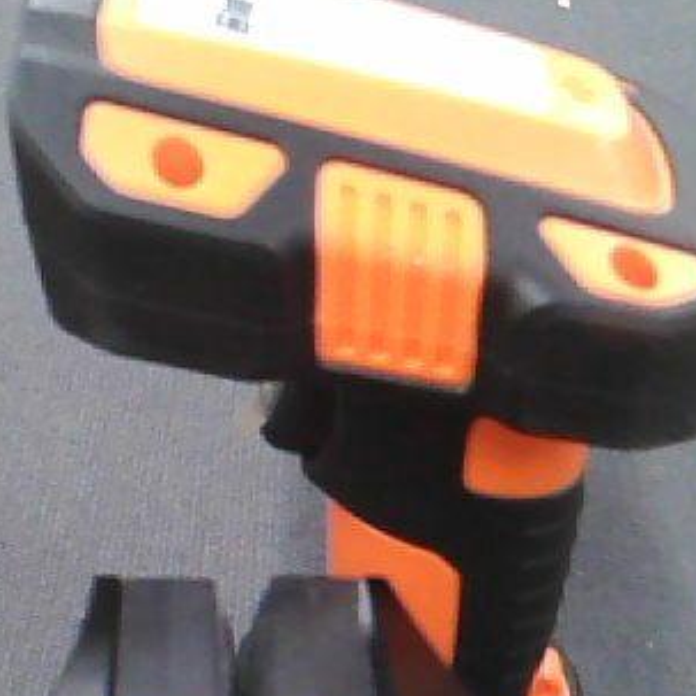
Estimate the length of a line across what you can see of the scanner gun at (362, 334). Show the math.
True size ~ 8.5 cm
Edges: (23, 202), (653, 447)
Apparent size = sqrt((653 - 23)**2 + (447 - 202)**2) = 676 px
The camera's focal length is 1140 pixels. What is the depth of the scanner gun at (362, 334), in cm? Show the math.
Depth = focal length * true size / apparent size = 1140 * 8.5 / 676 = 14.3 cm
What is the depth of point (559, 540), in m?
0.183
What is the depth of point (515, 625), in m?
0.192
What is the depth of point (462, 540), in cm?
17.6
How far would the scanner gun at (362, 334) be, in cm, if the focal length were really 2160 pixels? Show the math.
Depth = focal length * true size / apparent size = 2160 * 8.5 / 676 = 27.2 cm
